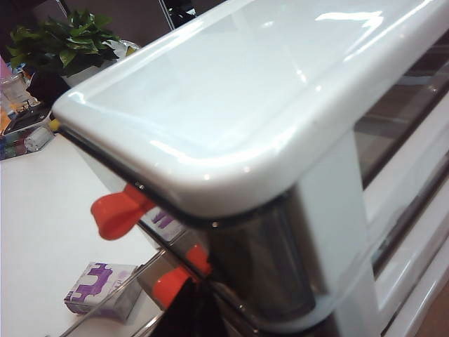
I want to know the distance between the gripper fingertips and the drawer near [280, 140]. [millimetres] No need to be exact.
58 mm

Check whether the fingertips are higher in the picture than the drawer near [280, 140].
no

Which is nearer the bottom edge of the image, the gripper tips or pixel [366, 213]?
the gripper tips

